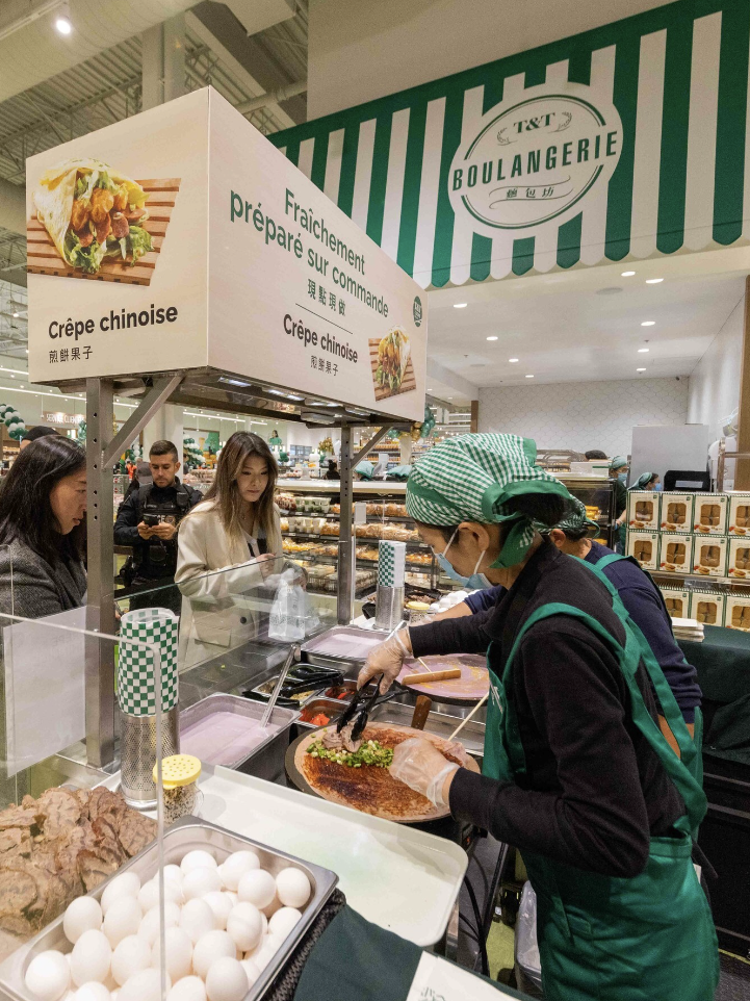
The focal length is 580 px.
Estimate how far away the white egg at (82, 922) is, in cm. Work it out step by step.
Edges: (62, 928), (100, 905)
Physical span ≈ 6.8 cm
Apparent span = √((100 − 62)² + (928 − 905)²) = 44 px
Distance = focal length × physical span ÷ apparent span = 580 × 6.8 ÷ 44 = 89.6 cm
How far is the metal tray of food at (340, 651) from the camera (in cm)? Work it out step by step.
Edges: (302, 644), (380, 643)
Physical span ≈ 34.2 cm
Apparent span = √((380 − 302)² + (644 − 643)²) = 78 px
Distance = focal length × physical span ÷ apparent span = 580 × 34.2 ÷ 78 = 254.3 cm
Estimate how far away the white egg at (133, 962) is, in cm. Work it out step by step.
Edges: (125, 936), (125, 982)
Physical span ≈ 6.7 cm
Apparent span = 982 − 936 = 46 px
Distance = focal length × physical span ÷ apparent span = 580 × 6.7 ÷ 46 = 84.5 cm
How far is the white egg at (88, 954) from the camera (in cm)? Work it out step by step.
Edges: (90, 929), (90, 981)
Physical span ≈ 7.6 cm
Apparent span = 981 − 929 = 52 px
Distance = focal length × physical span ÷ apparent span = 580 × 7.6 ÷ 52 = 84.8 cm
